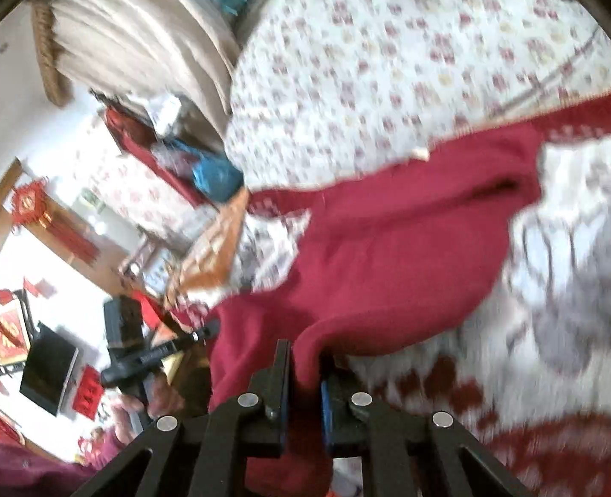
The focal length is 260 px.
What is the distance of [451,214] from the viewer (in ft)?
0.800

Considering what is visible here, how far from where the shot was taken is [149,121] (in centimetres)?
114.9

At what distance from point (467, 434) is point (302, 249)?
0.394 meters

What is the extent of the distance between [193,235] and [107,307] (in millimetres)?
1514

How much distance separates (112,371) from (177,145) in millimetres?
1279

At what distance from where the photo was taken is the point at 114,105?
3.502ft

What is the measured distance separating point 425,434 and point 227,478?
5.5cm

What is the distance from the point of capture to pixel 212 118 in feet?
3.287

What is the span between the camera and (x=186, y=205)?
1.552 m

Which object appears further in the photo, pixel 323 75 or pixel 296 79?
pixel 296 79

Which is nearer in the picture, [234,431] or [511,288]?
[234,431]

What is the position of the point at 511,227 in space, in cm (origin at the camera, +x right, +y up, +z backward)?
(18.9, 2.6, -18.7)

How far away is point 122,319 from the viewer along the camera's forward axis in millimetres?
255

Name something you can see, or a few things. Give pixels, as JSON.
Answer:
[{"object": "curtain", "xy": [137, 51]}]

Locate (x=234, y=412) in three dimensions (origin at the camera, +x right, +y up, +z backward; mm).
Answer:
(-21, -47, -64)

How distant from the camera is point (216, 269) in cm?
68.2

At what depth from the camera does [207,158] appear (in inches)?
46.39

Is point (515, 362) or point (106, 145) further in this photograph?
point (106, 145)
